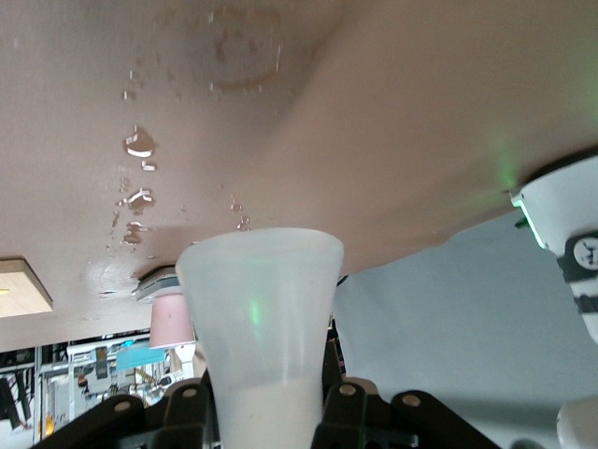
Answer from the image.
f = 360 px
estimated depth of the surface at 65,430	9.7 centimetres
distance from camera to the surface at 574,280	45.2 centimetres
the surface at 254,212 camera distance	43.3 centimetres
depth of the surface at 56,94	18.9 centimetres
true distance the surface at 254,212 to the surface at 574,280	40.9 centimetres
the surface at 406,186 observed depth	44.8 centimetres
